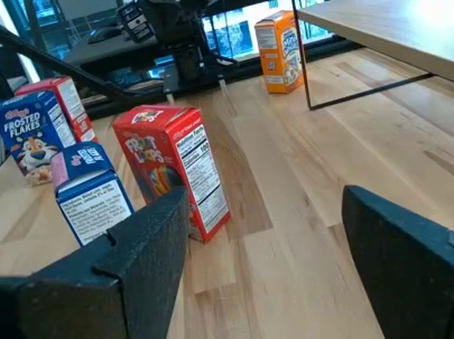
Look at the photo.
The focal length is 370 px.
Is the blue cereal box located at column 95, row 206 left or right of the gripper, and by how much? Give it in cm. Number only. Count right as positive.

-10.2

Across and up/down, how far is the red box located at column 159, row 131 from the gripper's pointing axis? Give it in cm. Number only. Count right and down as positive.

[-7.1, 4.1]

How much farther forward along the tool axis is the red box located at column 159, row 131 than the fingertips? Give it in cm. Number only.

17.7

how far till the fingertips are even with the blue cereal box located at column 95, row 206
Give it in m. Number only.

0.111

